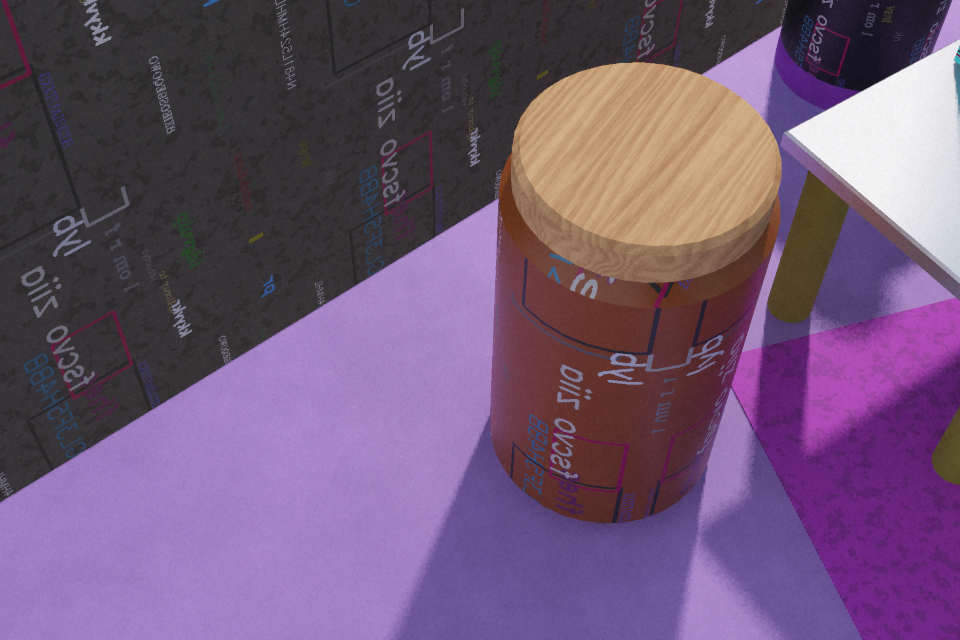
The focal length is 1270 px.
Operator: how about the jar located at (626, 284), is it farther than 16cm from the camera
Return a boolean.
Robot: True
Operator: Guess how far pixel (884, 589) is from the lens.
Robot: About 43.9cm
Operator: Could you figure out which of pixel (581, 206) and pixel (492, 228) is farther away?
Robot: Pixel (492, 228)
